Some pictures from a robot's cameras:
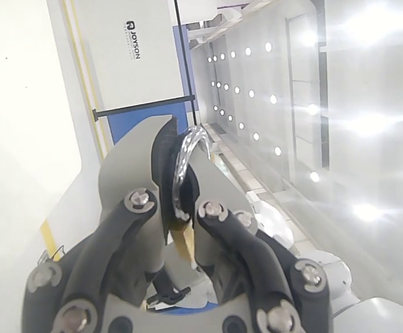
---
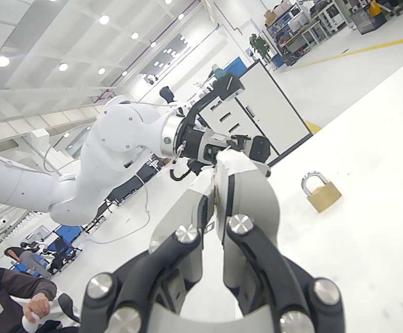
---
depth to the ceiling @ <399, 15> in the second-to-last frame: 3.80 m
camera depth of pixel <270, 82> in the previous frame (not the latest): 7.36 m
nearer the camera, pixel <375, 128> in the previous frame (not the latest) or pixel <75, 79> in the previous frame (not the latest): pixel <75, 79> in the previous frame (not the latest)
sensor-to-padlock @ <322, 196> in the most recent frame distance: 0.37 m
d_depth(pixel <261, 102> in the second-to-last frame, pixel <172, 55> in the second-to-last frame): 5.15 m
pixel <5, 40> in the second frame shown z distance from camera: 3.40 m
